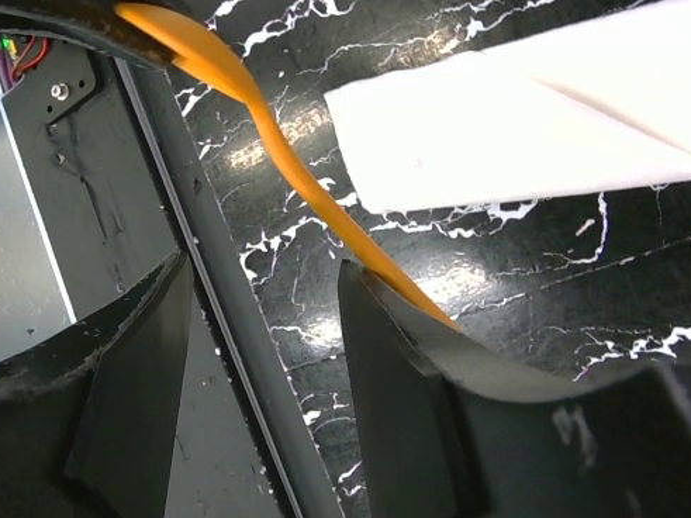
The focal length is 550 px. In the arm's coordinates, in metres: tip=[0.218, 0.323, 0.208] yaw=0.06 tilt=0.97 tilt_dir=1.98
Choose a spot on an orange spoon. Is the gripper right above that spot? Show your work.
Orange spoon: pixel (201, 54)
Where the gripper would land: (413, 234)
Offset right in the picture ≈ -0.005 m
Offset up in the picture ≈ 0.054 m
Picture right, in the arm's axes = (cos(yaw), sin(yaw)) = (cos(0.06), sin(0.06)) = (0.998, 0.060)
Picture up, in the arm's axes = (-sin(yaw), cos(yaw)) = (-0.060, 0.998)
Move = offset right × picture right + offset up × picture up = -0.005 × (0.998, 0.060) + 0.054 × (-0.060, 0.998) = (-0.008, 0.054) m
Target = tip + move = (0.218, 0.323) + (-0.008, 0.054) = (0.210, 0.377) m
Distance to move = √((-0.008)² + 0.054²) = 0.055 m
Lined up (within 0.02 m)? 0.055 ≥ 0.02, so no
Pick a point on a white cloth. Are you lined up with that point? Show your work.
White cloth: pixel (596, 106)
Where the gripper would land: (413, 234)
Offset right in the picture ≈ 0.091 m
Offset up in the picture ≈ 0.062 m
Picture right, in the arm's axes = (cos(yaw), sin(yaw)) = (cos(0.06), sin(0.06)) = (0.998, 0.060)
Picture up, in the arm's axes = (-sin(yaw), cos(yaw)) = (-0.060, 0.998)
Move = offset right × picture right + offset up × picture up = 0.091 × (0.998, 0.060) + 0.062 × (-0.060, 0.998) = (0.087, 0.067) m
Target = tip + move = (0.218, 0.323) + (0.087, 0.067) = (0.305, 0.390) m
Distance to move = √(0.087² + 0.067²) = 0.110 m
Lined up (within 0.02 m)? 0.110 ≥ 0.02, so no
